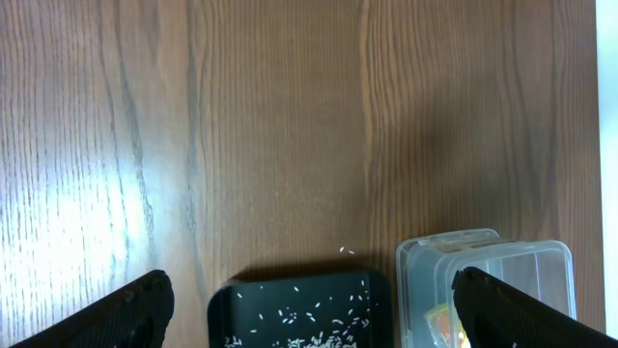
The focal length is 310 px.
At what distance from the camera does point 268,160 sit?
0.348m

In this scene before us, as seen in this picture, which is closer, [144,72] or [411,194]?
[144,72]

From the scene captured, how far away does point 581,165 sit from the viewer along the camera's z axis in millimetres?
434

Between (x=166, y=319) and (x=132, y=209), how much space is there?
267 millimetres

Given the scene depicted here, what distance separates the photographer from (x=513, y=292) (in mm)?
74

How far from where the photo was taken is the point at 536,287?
13.15 inches

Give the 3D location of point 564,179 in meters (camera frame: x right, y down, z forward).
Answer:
(0.350, 0.006, 0.428)

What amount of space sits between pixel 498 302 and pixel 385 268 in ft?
1.032

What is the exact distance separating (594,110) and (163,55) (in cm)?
56.7

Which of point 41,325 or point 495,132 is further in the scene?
point 495,132

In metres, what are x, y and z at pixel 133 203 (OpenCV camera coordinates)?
(-0.182, 0.029, 0.320)

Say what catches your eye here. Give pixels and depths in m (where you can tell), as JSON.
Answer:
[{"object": "table", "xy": [289, 115], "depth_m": 0.353}, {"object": "clear tub", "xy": [483, 253]}, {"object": "black tray", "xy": [253, 308], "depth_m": 0.340}]

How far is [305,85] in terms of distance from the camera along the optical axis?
35.6 centimetres

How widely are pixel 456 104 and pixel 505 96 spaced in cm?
7.6

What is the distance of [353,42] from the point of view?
0.368 m

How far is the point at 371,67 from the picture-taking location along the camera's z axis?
1.221ft

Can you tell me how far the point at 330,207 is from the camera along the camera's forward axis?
363 mm

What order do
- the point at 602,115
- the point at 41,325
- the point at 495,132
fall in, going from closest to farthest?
the point at 41,325 → the point at 495,132 → the point at 602,115
